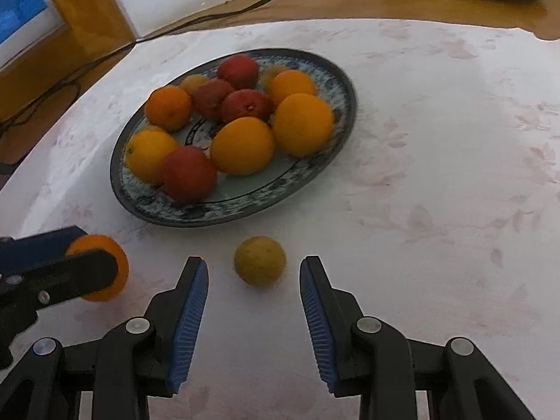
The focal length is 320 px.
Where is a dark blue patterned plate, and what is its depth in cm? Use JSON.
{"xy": [235, 197], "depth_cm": 17.7}
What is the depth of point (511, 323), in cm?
9.3
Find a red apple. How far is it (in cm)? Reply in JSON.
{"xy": [242, 71], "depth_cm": 22.5}
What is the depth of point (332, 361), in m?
0.069
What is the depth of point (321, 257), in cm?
14.7
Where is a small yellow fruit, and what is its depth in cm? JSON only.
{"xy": [259, 257], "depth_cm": 13.5}
